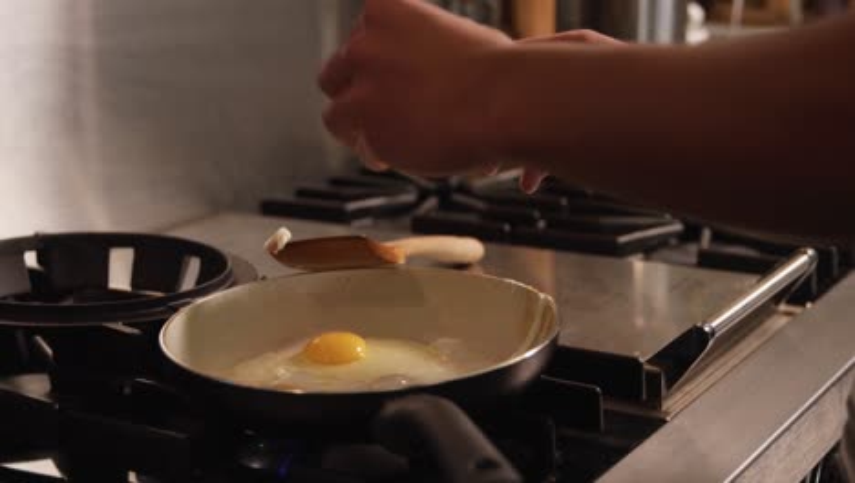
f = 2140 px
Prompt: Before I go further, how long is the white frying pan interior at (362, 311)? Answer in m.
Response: About 0.22 m, I think.

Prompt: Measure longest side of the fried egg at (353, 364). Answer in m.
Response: Maybe 0.13 m.

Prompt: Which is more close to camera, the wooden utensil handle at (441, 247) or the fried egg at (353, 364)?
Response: The fried egg is nearer.

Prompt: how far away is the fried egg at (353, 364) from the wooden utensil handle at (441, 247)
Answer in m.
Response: ~0.24 m

